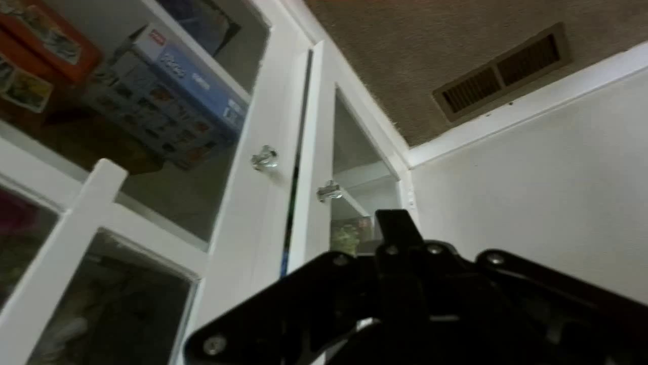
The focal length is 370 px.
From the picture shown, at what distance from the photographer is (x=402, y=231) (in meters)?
0.144

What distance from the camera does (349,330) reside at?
0.405 ft

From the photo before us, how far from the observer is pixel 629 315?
0.094 meters

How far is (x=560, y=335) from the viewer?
0.337 feet

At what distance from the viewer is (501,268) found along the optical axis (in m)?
0.116

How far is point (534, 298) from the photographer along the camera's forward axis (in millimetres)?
108

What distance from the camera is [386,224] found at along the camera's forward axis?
5.93 inches
